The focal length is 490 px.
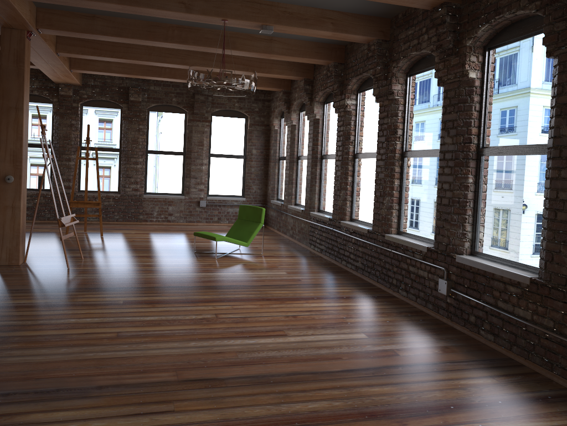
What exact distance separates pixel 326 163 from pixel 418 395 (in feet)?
19.2

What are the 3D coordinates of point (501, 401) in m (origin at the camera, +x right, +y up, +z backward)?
(1.42, -1.37, -3.19)

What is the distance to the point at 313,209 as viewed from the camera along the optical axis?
356 inches

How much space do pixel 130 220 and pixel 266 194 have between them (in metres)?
3.30

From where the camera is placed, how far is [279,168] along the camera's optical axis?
11.8 metres

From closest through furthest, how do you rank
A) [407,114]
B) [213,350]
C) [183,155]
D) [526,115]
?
[213,350]
[526,115]
[407,114]
[183,155]

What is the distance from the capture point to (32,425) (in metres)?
2.64

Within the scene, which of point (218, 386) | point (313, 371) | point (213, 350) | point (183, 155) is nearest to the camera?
point (218, 386)

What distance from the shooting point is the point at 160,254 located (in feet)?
25.4

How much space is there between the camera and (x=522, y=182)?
4.19 metres

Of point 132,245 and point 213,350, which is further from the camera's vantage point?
point 132,245

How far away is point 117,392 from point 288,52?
552 centimetres

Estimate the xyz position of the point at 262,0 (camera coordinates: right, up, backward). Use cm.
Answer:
(-25, 220, -571)

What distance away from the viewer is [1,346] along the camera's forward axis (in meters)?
3.70

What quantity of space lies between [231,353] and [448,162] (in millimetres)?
2824

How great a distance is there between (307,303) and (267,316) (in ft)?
2.19

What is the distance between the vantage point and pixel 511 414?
3.02m

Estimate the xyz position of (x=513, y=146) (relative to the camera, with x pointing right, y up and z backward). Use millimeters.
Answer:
(2028, 389, -4334)

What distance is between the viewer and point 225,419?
9.18 ft

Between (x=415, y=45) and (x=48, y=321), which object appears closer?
(x=48, y=321)

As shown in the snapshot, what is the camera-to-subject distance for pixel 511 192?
4310 millimetres

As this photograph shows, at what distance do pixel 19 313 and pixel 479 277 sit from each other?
422 cm

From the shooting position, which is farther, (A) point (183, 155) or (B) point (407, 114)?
(A) point (183, 155)
